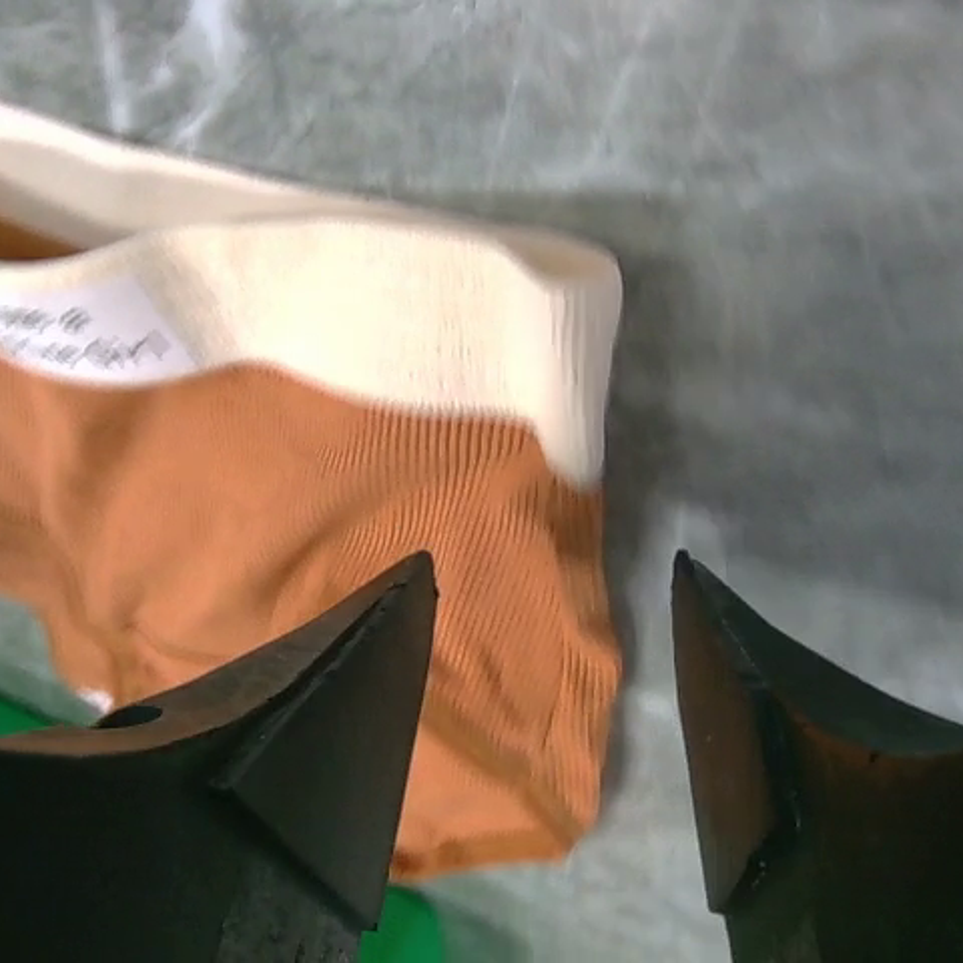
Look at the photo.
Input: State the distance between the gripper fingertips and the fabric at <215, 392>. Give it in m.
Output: 0.098m
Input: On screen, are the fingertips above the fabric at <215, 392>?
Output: no
